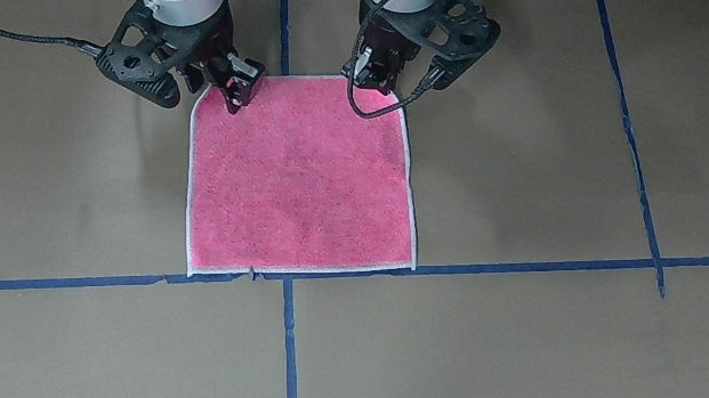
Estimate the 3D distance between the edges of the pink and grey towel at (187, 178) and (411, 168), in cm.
24.8
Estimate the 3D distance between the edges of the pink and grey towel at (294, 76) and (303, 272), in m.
0.24
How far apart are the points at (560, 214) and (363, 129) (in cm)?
23.9
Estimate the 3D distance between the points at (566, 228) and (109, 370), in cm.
50.5
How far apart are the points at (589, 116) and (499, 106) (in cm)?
10.6
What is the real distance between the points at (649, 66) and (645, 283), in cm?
28.0
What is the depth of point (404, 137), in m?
0.90
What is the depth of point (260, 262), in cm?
83.9
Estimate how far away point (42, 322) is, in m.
0.81
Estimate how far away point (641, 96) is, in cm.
94.1
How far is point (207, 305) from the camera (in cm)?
81.5
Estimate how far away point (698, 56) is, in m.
0.97
